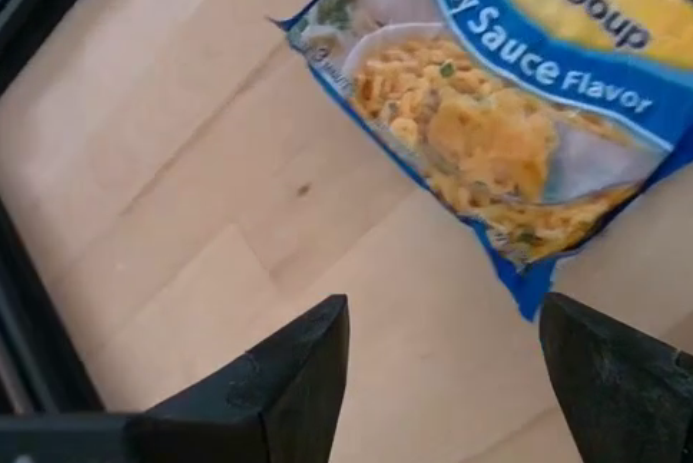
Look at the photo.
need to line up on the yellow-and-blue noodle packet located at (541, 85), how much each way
0.028 metres right, 0.050 metres up
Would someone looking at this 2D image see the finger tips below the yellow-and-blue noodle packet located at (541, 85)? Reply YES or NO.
YES
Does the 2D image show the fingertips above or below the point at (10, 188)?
below
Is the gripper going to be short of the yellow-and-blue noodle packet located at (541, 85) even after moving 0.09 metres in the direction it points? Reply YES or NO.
NO
